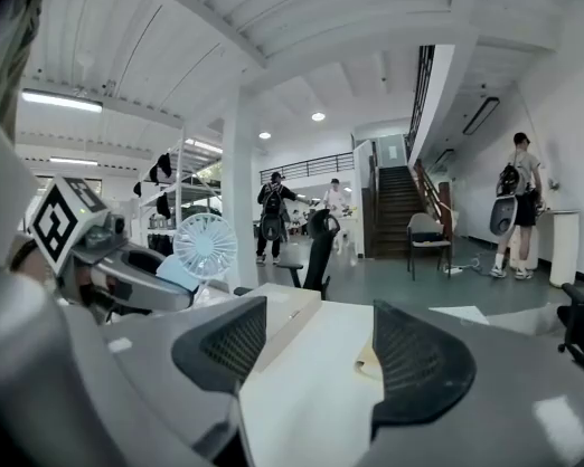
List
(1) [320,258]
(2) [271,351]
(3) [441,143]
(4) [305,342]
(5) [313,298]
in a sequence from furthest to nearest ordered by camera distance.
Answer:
(3) [441,143] > (1) [320,258] > (5) [313,298] > (4) [305,342] > (2) [271,351]

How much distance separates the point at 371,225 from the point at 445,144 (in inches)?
120.22

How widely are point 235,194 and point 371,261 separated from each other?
225.1 cm

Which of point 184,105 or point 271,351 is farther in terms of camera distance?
point 184,105

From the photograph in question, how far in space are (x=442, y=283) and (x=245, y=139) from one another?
2687mm

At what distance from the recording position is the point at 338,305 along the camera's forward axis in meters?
0.549

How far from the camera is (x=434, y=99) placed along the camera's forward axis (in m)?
1.425

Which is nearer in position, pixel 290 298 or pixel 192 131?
pixel 290 298

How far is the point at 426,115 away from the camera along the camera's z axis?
6.357ft

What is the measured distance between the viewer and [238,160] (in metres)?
1.621

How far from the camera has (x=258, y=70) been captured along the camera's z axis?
1.347 metres

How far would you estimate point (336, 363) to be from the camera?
0.305 metres

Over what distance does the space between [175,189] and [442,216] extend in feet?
11.401

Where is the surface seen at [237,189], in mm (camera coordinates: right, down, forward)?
(-547, -429, 1636)

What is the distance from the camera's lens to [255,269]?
6.040 feet

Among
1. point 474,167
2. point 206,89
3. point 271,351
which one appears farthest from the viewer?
point 474,167

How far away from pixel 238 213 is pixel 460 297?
2.269 meters

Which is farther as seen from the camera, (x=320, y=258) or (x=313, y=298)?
(x=320, y=258)

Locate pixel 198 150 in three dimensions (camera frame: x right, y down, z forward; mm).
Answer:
(-1015, -847, 1590)

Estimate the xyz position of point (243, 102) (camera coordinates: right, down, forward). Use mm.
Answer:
(-601, -1441, 1568)

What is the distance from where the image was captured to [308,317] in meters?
0.479

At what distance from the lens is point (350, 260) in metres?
2.808

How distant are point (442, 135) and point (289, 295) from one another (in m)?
4.410
